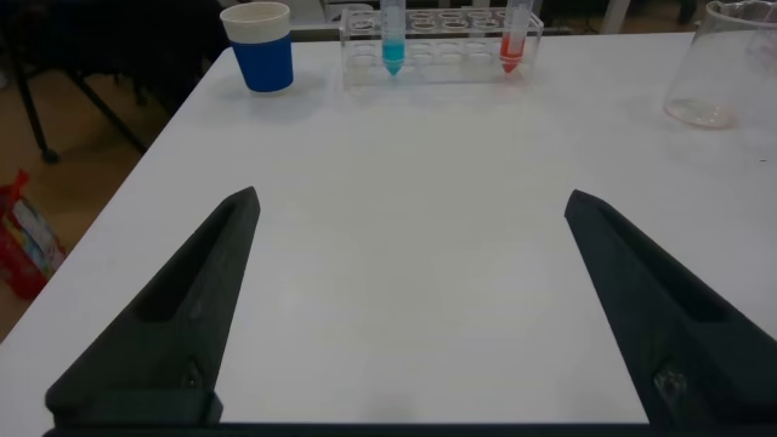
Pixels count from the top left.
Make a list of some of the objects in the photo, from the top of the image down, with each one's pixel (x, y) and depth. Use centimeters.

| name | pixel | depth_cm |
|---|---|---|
| tube with red liquid | [511, 21] | 45.1 |
| blue and white paper cup | [259, 33] | 42.6 |
| clear test tube rack | [451, 45] | 51.5 |
| tube with blue liquid | [389, 58] | 47.7 |
| clear glass beaker | [727, 77] | 37.2 |

